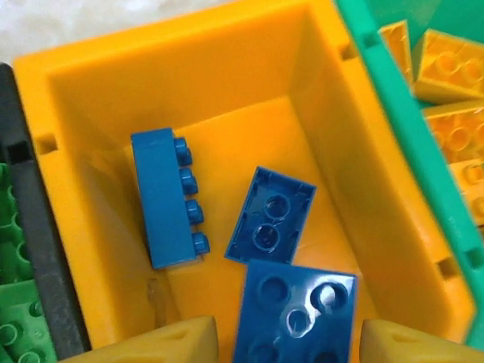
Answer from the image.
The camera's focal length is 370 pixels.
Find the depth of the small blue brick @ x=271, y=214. roughly 0.17m
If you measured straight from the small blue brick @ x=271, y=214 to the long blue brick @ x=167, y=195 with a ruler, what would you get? roughly 0.05m
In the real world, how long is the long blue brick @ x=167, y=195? roughly 0.06m
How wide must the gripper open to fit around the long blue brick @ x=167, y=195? roughly 0.03m
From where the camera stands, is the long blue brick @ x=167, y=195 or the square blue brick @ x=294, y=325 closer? the square blue brick
